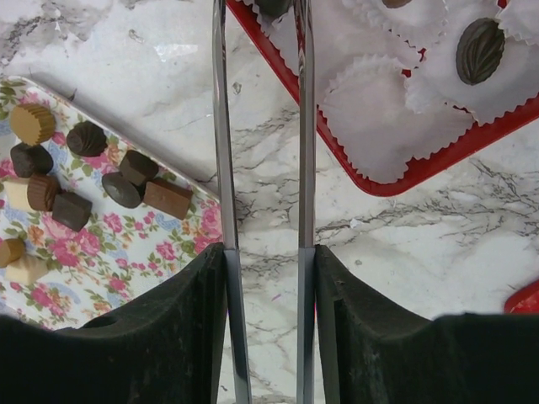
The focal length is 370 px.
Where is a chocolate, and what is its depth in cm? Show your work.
Pixel: (87, 145)
Endpoints: (86, 121), (86, 156)
Size in the image = 156 - 121 = 35 px
Real size: about 2.7 cm
Depth = focal length * real size / size in the image = 370 * 2.7 / 35 = 28.5 cm
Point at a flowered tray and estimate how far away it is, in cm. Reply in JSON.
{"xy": [134, 246], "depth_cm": 33.5}
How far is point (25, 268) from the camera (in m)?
0.348
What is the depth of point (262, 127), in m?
0.266
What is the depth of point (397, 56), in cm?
20.7
